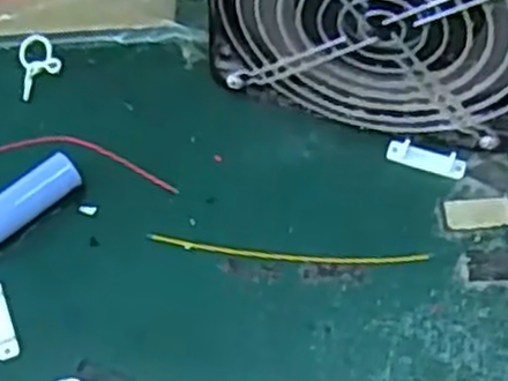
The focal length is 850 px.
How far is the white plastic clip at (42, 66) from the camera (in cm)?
43.2
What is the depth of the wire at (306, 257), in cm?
39.6
